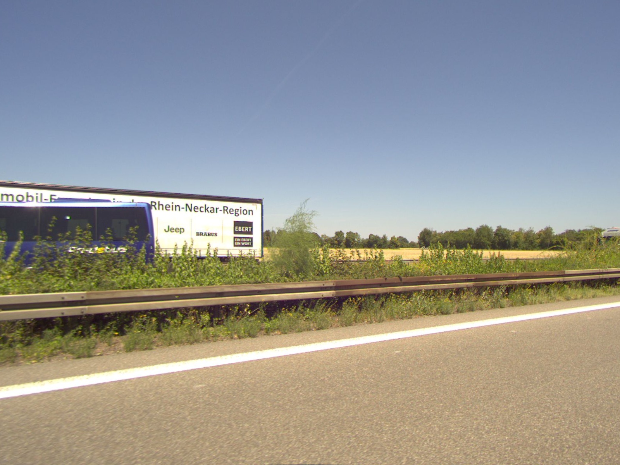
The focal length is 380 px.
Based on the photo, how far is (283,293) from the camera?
654 centimetres

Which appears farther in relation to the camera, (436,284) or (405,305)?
(436,284)

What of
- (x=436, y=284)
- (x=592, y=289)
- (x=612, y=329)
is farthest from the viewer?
(x=592, y=289)

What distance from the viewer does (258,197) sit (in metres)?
20.1

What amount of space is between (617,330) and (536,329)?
1380mm

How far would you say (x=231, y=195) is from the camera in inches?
764

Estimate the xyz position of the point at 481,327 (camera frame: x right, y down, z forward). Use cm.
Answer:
(286, 153, 637)

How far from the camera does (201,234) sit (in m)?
14.1

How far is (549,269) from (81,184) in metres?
17.6

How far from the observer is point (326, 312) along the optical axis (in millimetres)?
6449

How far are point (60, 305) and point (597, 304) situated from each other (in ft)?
35.2

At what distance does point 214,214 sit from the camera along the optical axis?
747 inches

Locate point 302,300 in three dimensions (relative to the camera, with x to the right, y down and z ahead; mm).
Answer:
(-164, 1420, 8272)

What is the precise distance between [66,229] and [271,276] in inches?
134

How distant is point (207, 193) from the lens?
18.8m

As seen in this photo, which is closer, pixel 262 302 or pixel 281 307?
pixel 262 302

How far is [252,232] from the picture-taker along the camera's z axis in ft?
65.5

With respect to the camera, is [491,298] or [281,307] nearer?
[281,307]

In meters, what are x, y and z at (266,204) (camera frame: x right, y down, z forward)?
(-2.36, -1.47, 20.50)

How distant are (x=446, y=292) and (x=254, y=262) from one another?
4.90 meters

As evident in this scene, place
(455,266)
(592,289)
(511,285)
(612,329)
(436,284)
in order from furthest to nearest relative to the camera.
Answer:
(592,289)
(511,285)
(455,266)
(436,284)
(612,329)

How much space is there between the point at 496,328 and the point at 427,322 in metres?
1.08

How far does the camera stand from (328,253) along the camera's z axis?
28.3ft
